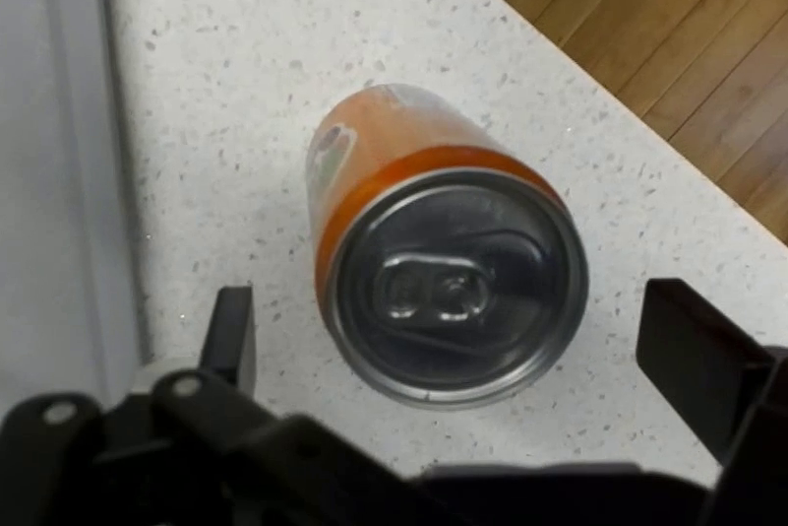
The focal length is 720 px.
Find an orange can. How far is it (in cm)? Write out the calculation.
Position in the image: (452, 281)
Endpoints: (315, 254), (578, 234)
Size in the image = √((578 - 315)² + (254 - 234)²) = 264 px
Physical size ≈ 5.3 cm
Depth = focal length × physical size / size in the image = 720 × 5.3 / 264 = 14.5 cm
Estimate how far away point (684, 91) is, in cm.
112.5
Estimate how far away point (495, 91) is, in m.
0.236
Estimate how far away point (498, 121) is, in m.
0.240
